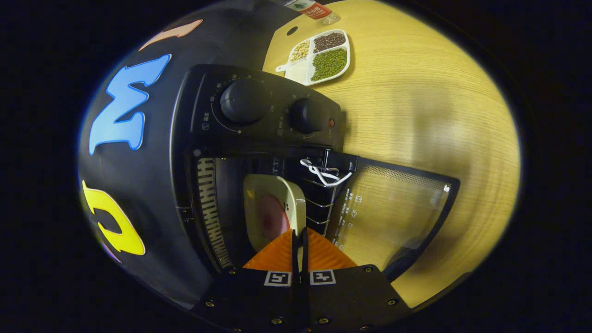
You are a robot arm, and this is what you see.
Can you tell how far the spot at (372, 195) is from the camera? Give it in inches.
Close to 6.6 in.
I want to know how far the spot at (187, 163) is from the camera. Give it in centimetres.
The depth is 7.9 cm.
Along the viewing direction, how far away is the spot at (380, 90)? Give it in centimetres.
Around 13.9 cm.
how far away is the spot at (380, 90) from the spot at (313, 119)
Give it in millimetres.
Straight line: 110 mm.
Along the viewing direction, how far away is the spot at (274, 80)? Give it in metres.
0.105 m.
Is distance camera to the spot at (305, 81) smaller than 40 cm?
yes
